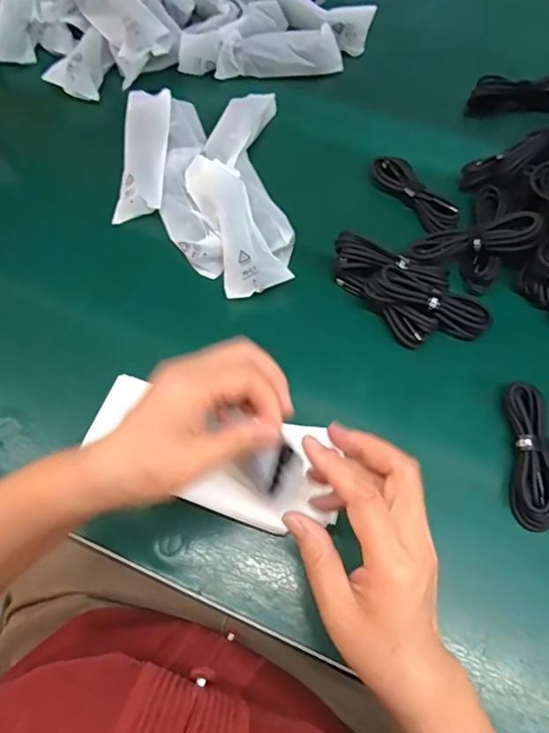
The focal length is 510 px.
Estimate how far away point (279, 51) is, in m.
0.581
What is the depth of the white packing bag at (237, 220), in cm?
48.4
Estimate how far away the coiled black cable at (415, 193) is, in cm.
51.3
